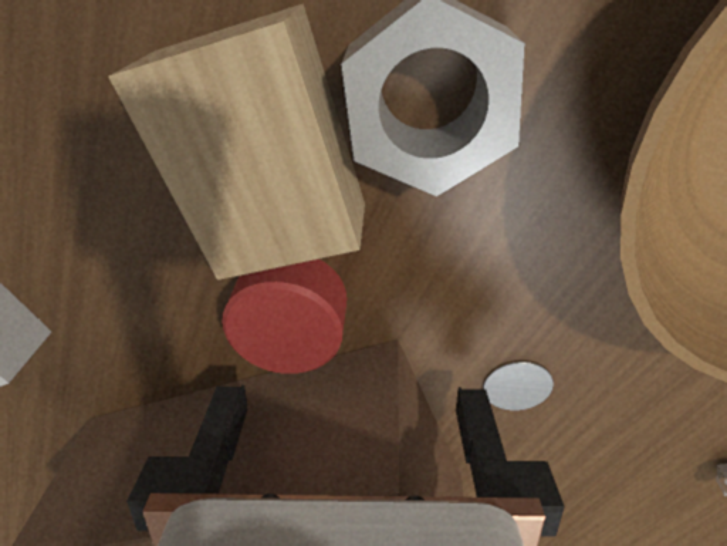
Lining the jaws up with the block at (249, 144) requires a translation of 2 cm to the left and 9 cm up.
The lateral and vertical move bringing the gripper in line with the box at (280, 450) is 2 cm to the left and 1 cm down.
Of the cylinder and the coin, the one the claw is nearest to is the cylinder.
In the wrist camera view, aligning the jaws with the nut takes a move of 3 cm to the right and 9 cm up.
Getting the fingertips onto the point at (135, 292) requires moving 7 cm to the left, 3 cm up and 2 cm forward.
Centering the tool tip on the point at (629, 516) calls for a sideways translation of 13 cm to the right.
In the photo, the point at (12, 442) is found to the left of the gripper.
